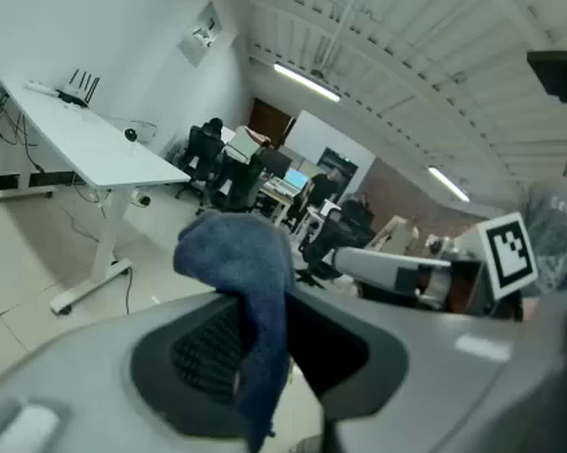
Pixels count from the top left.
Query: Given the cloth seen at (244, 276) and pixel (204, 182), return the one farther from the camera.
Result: pixel (204, 182)
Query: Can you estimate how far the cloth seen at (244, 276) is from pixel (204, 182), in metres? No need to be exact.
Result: 2.96 m
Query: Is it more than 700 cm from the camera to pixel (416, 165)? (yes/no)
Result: no
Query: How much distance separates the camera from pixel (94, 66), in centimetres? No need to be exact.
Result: 76 cm
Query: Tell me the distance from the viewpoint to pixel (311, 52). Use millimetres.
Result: 2389 mm
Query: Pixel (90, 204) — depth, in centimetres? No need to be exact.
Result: 122 cm
